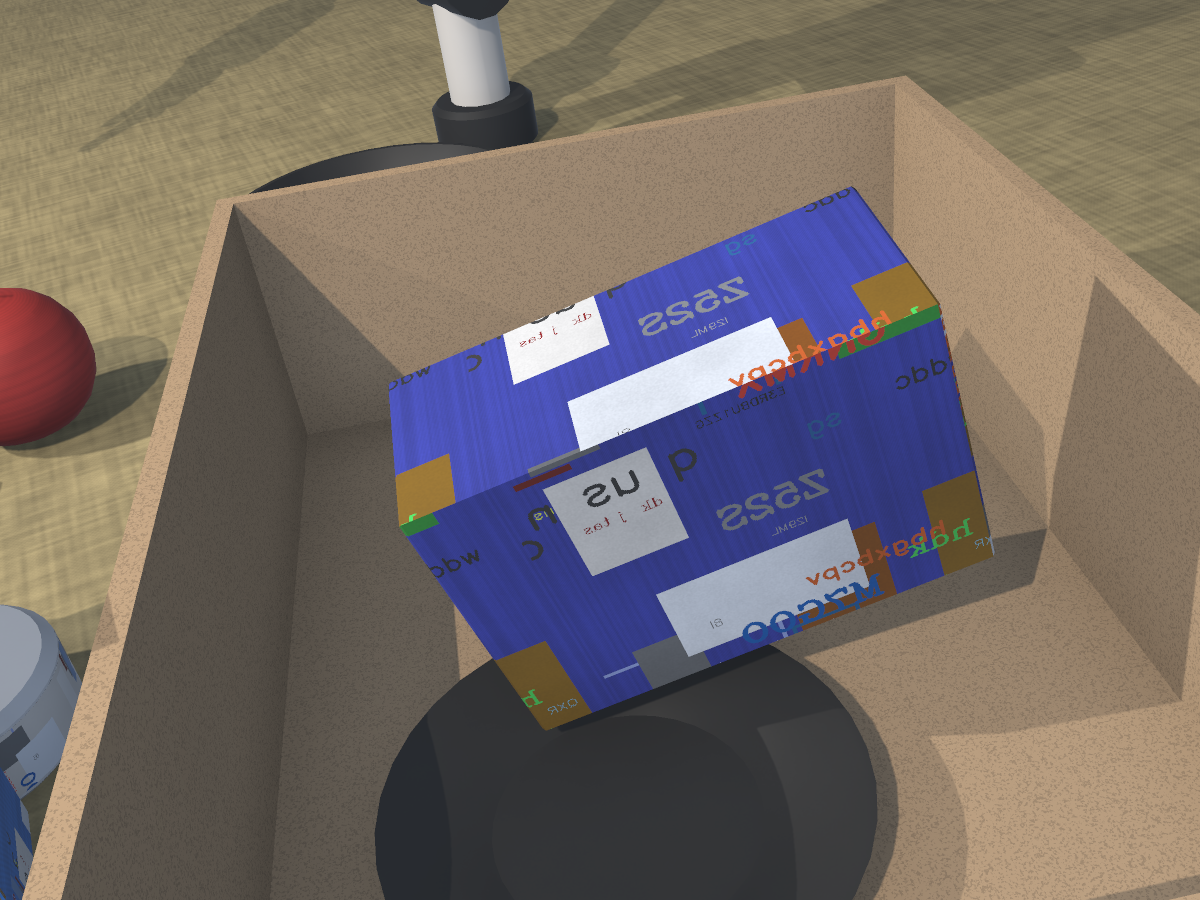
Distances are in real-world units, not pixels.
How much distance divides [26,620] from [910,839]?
1.013ft

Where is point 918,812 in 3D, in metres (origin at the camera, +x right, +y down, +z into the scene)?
(0.093, 0.106, 0.354)

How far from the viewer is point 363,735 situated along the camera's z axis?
0.407 m

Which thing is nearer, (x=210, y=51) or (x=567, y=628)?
(x=567, y=628)

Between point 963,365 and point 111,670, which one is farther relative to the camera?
point 963,365

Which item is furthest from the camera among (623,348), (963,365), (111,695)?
(963,365)

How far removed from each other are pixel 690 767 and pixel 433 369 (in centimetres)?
14.6

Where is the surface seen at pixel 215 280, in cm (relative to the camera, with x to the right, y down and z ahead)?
(-14.1, -6.2, 44.3)

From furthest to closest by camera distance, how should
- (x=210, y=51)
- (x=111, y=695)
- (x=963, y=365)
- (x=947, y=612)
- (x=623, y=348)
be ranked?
(x=210, y=51) > (x=963, y=365) > (x=947, y=612) > (x=623, y=348) > (x=111, y=695)

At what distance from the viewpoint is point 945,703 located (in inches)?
15.20

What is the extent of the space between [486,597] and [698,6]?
0.869 metres

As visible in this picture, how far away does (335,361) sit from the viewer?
549 mm

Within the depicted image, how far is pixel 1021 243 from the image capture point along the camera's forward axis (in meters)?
0.424

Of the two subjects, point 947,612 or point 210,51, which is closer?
point 947,612

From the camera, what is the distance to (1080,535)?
0.423 meters

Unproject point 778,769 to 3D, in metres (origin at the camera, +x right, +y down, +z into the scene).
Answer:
(0.054, 0.096, 0.363)

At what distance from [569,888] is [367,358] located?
283 millimetres

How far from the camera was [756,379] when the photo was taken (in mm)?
307

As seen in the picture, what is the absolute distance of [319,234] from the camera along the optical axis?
0.514 metres

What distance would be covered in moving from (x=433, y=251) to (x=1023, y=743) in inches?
12.25

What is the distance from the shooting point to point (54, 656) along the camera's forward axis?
41.6 centimetres

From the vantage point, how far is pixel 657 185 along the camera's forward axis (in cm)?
52.6

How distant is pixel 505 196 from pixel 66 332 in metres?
0.229
